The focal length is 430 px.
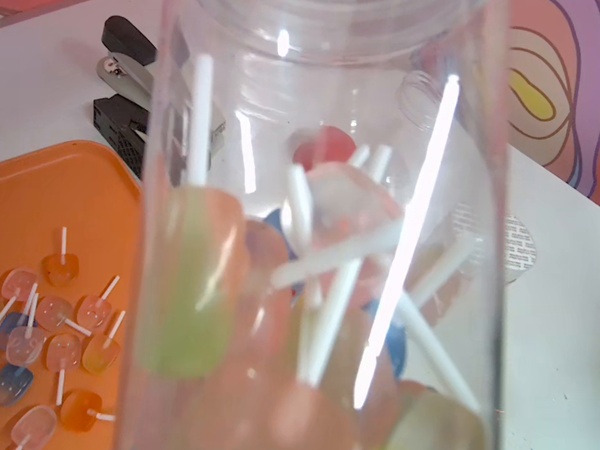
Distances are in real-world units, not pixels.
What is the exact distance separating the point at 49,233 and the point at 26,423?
0.426ft

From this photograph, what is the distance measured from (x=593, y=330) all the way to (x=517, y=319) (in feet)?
0.309

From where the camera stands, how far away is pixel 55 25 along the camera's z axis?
45.9 centimetres

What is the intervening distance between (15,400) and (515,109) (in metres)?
0.688

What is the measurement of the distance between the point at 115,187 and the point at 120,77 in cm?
13.5

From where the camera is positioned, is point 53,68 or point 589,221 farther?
point 589,221

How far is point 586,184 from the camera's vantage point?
26.36 inches

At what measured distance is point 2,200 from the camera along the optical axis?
1.083 ft

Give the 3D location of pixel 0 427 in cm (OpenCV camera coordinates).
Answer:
(-18.0, 11.2, 25.9)

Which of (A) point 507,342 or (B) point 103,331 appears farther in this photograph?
(A) point 507,342

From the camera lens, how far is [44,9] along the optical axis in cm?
48.7

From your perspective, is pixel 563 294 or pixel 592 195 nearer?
pixel 563 294

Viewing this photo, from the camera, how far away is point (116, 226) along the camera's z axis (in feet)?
1.159

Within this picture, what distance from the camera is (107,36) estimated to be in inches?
15.95

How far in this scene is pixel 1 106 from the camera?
380mm

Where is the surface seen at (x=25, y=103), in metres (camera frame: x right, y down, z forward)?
(-0.266, -0.110, 0.391)

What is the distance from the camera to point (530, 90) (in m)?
0.635
